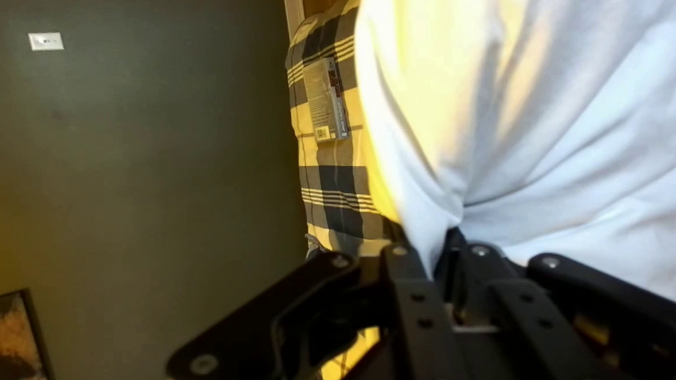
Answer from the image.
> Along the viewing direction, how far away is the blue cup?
I don't see a blue cup.
